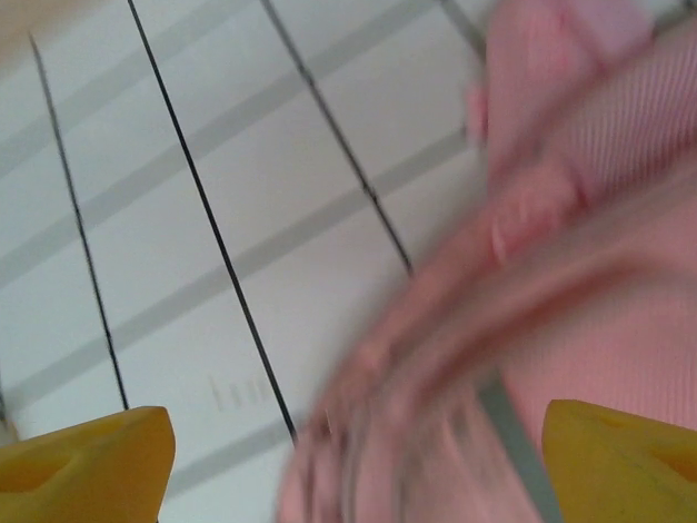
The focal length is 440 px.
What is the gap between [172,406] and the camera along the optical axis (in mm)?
265

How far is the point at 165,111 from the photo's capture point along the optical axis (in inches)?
12.80

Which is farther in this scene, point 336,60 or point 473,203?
point 336,60

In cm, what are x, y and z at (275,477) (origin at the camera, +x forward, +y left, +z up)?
(23.7, 4.0, -11.8)

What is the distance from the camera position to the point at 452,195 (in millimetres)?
247

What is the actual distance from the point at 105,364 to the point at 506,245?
26.0 cm

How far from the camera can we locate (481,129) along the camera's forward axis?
24.9 centimetres

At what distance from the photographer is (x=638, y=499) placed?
0.209 ft

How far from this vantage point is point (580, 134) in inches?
7.59

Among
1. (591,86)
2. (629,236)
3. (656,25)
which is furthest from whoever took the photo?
(656,25)

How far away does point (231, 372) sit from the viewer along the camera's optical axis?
0.259 meters

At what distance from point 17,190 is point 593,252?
16.18 inches

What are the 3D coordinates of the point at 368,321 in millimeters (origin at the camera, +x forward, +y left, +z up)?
(243, -11, -33)

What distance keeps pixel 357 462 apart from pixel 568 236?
12.8 cm

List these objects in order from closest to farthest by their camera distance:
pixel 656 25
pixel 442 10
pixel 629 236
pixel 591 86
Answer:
pixel 629 236
pixel 591 86
pixel 656 25
pixel 442 10

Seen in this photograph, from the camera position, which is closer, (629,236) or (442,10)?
(629,236)

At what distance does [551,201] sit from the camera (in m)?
0.190

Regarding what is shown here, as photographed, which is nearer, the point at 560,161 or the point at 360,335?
the point at 560,161

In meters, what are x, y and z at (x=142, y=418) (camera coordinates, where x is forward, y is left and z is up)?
(0.083, 0.039, -0.030)

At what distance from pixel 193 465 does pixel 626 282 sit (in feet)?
0.792

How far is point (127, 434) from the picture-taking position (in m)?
0.077

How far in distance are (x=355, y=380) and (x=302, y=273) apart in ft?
0.286

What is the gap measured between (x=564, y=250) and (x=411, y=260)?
8.3cm
